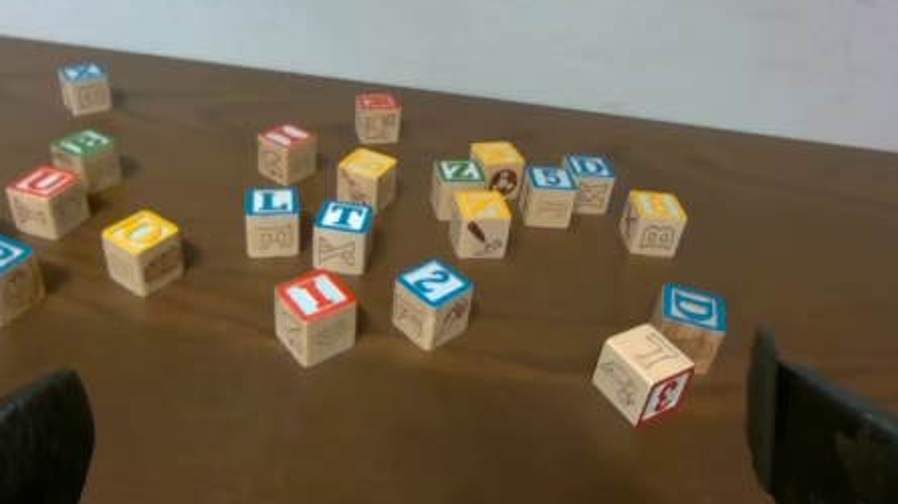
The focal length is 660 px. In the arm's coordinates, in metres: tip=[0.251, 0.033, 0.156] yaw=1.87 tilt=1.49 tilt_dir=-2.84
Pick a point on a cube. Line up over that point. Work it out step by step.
Cube: pixel (642, 382)
Spot straight below the gripper: below the picture
Error right in the picture ≈ 0.109 m
Error up in the picture ≈ 0.150 m
Picture right, in the arm's axes = (cos(yaw), sin(yaw)) = (cos(1.87), sin(1.87)) = (-0.295, 0.956)
Picture up, in the arm's axes = (-sin(yaw), cos(yaw)) = (-0.956, -0.295)
Move = error right * picture right + error up * picture up = 0.109 * (-0.295, 0.956) + 0.150 * (-0.956, -0.295) = (-0.176, 0.060) m
New position = tip + move = (0.251, 0.033) + (-0.176, 0.060) = (0.075, 0.093) m
Distance to move = sqrt((-0.176)^2 + 0.060^2) = 0.186 m
Already lined up (within 0.02 m)? 0.186 >= 0.02, so no
